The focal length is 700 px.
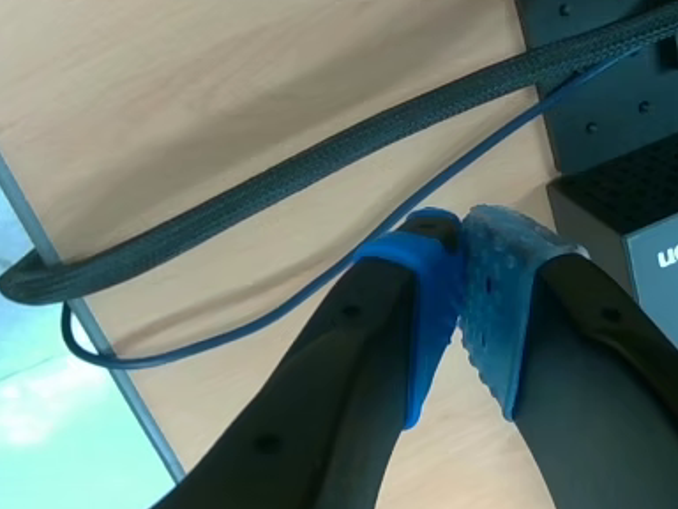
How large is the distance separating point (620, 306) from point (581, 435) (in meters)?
0.02

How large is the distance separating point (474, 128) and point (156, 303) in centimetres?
17.1

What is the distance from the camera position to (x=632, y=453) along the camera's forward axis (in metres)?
0.08

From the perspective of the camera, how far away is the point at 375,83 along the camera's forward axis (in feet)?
1.02

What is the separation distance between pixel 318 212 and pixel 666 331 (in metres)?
0.17

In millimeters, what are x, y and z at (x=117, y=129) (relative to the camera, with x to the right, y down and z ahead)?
(-94, -53, 302)

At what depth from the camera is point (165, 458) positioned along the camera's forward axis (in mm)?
370

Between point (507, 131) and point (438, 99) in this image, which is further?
point (507, 131)

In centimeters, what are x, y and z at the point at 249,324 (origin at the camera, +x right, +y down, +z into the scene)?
(-4.2, 3.3, 34.3)

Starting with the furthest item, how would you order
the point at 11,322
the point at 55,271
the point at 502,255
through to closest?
the point at 11,322 → the point at 55,271 → the point at 502,255

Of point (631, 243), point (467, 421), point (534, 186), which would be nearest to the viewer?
point (631, 243)

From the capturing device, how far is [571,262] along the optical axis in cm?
10.3

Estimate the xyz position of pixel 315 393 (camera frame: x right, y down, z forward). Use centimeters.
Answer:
(-0.2, 1.5, 7.9)

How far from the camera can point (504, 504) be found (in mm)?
424

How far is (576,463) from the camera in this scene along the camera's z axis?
94mm

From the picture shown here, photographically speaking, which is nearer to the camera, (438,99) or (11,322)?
(438,99)

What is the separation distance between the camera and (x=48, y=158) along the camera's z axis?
30.2cm

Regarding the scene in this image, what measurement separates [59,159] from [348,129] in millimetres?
124

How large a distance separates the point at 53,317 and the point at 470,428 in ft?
2.67

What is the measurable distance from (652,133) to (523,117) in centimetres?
7.1

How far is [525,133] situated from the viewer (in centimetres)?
33.2

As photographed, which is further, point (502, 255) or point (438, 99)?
point (438, 99)

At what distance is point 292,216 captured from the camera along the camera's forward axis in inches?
12.96
